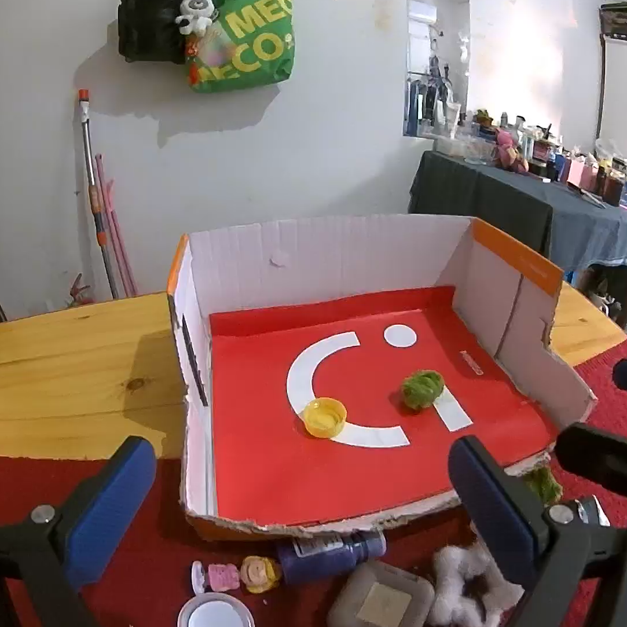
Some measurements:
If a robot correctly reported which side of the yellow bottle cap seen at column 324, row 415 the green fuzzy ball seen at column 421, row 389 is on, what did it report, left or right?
Right.
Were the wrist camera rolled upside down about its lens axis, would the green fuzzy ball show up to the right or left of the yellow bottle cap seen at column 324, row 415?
Left.
